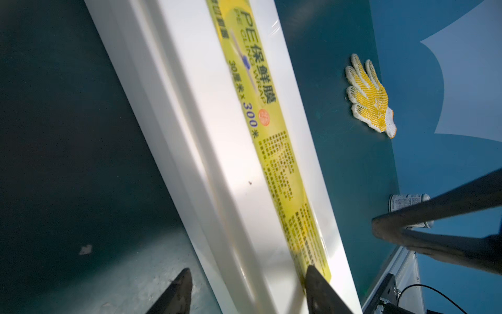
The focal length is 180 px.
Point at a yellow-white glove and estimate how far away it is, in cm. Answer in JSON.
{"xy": [366, 93], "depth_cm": 36.4}
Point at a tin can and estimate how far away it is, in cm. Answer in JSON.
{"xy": [400, 201], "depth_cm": 40.5}
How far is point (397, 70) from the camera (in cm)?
45.5
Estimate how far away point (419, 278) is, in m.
0.502
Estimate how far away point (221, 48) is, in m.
0.071
